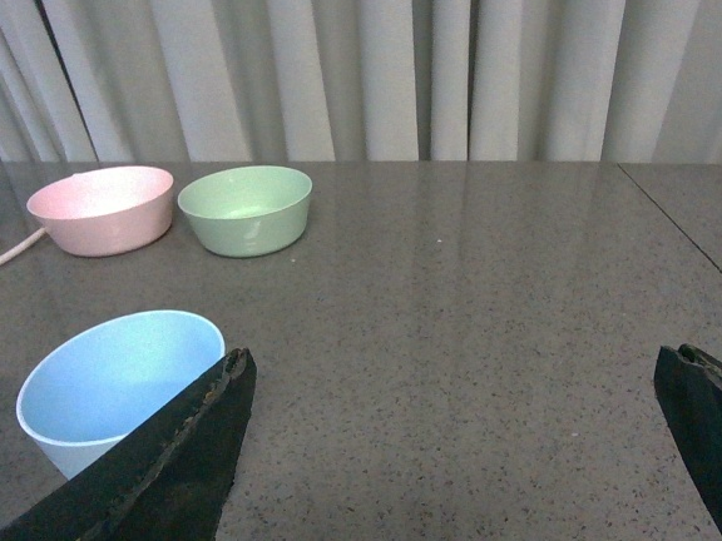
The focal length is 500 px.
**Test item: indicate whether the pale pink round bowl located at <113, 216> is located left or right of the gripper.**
left

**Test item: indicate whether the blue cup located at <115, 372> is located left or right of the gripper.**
left

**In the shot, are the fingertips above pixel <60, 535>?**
yes

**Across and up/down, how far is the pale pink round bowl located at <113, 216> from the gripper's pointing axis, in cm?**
left by 25.1 cm, then down by 11.7 cm

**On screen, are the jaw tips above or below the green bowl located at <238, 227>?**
below

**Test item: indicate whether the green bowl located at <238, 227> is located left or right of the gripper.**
left

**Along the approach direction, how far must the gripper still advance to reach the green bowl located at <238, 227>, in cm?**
28.5 cm

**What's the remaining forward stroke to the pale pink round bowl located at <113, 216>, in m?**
0.296 m

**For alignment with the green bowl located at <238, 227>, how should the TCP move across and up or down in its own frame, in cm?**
left by 14.2 cm, then down by 12.1 cm

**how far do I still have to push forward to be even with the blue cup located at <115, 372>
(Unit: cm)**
10.3 cm

